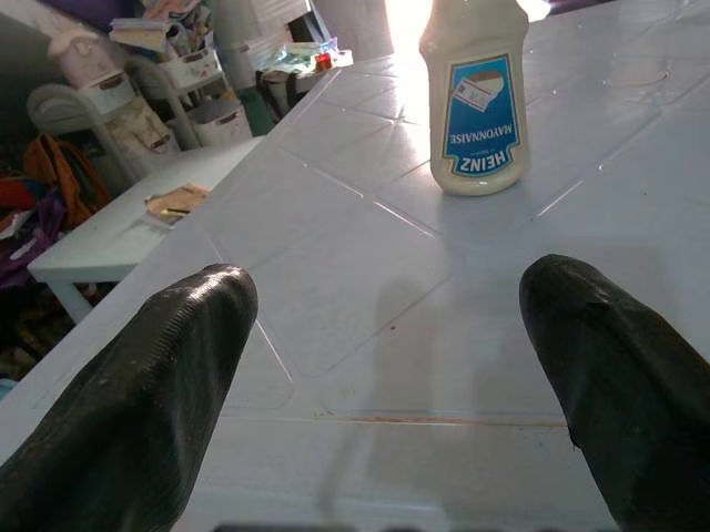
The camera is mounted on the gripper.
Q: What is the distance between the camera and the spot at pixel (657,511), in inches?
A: The depth is 2.6 in.
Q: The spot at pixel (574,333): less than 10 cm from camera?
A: yes
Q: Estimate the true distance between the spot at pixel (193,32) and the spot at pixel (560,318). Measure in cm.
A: Estimated: 178.0 cm.
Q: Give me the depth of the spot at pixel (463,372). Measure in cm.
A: Roughly 17.6 cm.
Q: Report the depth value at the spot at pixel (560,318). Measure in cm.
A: Approximately 8.6 cm.
